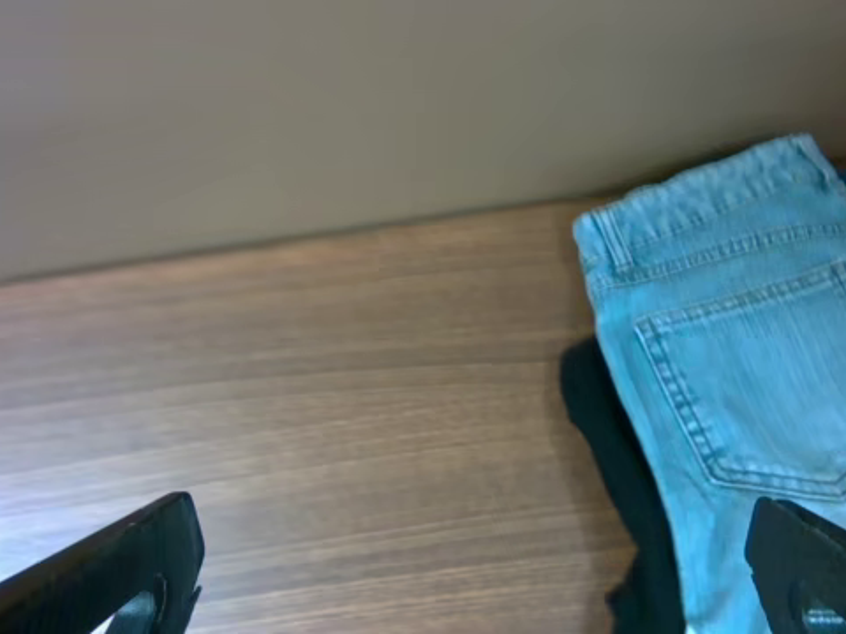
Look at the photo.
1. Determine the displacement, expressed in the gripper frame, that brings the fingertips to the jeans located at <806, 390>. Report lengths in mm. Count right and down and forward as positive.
[181, 102, 206]
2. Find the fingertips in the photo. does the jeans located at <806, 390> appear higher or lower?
Higher.
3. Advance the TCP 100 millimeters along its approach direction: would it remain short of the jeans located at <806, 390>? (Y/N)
Y.
